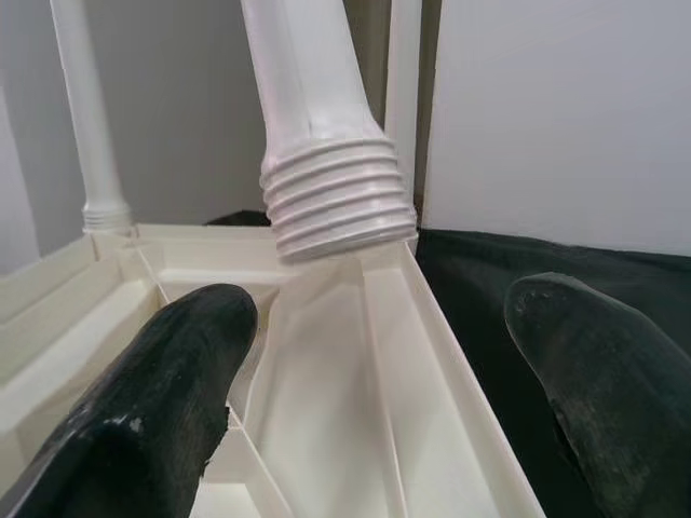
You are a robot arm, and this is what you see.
I want the one farther from the camera, the spot at (221, 393) or the spot at (36, 359).
the spot at (36, 359)
Would you say the spot at (641, 406) sits under 3 centimetres away from the camera? (Y/N)
N
I want to know how far the spot at (483, 108) is from the camera. I need it in centimetres.
55.8 centimetres
How far away does the spot at (105, 153) sit from the point where this was shot? I need it in centimetres.
47.5 centimetres
Can you tell me whether the spot at (559, 189) or the spot at (366, 445) is closer to the camera?
the spot at (366, 445)
